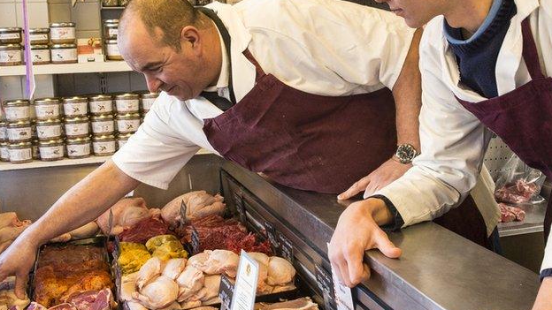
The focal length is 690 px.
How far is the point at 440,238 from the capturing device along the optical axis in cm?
175

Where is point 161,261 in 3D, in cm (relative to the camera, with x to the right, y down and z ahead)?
(-43, 40, 262)

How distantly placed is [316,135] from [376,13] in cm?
49

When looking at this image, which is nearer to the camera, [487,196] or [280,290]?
[280,290]

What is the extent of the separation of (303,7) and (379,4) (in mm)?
2057

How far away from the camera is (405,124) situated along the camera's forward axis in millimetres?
2406

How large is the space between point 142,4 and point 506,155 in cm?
279

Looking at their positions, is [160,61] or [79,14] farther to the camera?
[79,14]

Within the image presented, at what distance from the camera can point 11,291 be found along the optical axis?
2.69 meters

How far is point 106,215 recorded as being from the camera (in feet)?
11.2

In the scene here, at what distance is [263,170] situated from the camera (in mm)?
2550

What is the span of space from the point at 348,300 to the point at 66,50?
7.88 feet

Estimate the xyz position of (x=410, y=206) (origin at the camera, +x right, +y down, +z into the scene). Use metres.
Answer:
(0.36, 0.14, 1.85)

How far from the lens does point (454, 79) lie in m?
1.79

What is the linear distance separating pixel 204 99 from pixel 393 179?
29.8 inches

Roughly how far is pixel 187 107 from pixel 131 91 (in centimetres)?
176

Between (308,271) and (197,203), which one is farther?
(197,203)

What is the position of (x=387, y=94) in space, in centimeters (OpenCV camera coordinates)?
(41, -22, 254)

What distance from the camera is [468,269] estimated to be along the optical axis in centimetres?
151

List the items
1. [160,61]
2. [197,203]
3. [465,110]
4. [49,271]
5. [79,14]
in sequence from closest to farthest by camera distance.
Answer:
[465,110] → [160,61] → [49,271] → [197,203] → [79,14]

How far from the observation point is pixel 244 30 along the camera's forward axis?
2.43 meters

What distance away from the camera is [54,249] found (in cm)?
304

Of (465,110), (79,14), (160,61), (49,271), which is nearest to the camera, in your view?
(465,110)
